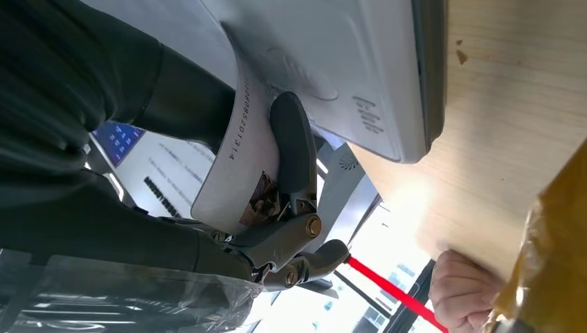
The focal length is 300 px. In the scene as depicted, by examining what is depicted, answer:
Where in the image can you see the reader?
(333, 62)

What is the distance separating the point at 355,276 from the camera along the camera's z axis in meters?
3.799

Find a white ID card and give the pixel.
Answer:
(231, 163)
